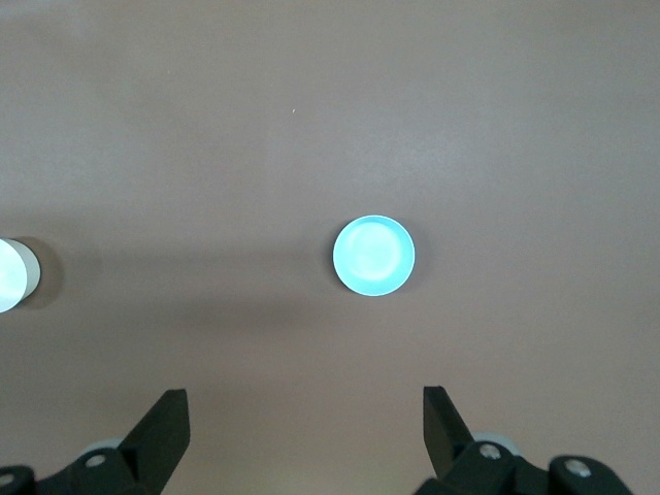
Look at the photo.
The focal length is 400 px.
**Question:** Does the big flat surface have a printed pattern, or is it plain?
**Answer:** It looks plain, with only soft shadows and faint shine on it.

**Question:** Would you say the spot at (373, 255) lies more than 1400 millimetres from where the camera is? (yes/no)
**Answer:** No

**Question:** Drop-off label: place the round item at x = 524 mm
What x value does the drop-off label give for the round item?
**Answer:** 524 mm

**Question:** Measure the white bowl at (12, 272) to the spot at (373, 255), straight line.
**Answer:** Approximately 546 millimetres

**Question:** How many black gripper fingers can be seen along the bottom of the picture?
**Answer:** There are two black gripper fingers.

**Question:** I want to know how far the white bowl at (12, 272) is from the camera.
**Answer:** Approximately 594 millimetres

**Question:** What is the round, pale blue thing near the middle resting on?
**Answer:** It is resting on a plain greyish-beige surface.

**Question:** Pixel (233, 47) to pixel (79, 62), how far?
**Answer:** Approximately 238 millimetres

